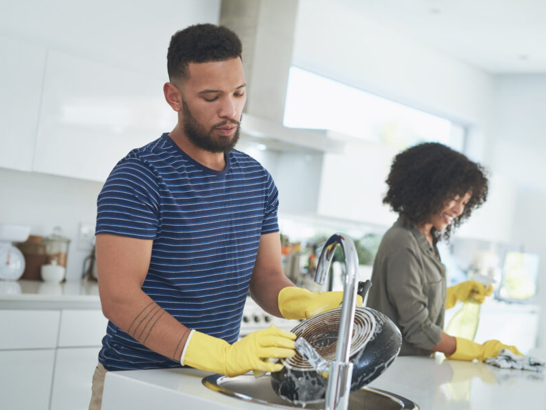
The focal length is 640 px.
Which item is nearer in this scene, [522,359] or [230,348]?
[230,348]

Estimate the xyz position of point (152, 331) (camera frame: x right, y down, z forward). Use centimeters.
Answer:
(-22, 23, 117)

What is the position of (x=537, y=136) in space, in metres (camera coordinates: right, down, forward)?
(2.46, -0.64, 5.96)

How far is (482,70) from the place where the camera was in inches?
237

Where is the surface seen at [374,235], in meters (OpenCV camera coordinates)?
(0.81, 0.25, 5.14)

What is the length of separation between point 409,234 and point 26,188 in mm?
1931

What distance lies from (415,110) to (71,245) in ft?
11.2

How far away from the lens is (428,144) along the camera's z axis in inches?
87.8

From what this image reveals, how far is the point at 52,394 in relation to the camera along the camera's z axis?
8.32 feet

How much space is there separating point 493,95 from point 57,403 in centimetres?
509

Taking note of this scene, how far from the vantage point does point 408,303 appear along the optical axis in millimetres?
1890

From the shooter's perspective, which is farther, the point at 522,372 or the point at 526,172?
the point at 526,172

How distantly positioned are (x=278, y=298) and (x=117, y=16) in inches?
88.5

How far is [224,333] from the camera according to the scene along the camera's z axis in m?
1.41

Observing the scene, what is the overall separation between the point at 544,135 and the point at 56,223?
456 cm

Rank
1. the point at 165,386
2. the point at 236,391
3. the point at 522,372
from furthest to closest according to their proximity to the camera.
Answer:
the point at 522,372 → the point at 236,391 → the point at 165,386

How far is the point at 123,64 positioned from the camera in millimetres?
3264

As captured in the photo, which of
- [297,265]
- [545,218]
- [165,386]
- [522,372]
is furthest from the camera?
[545,218]

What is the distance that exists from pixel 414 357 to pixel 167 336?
991 millimetres

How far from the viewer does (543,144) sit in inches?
233

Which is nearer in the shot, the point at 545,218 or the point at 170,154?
the point at 170,154

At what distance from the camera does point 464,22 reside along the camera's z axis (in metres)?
4.68

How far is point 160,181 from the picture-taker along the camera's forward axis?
50.8 inches
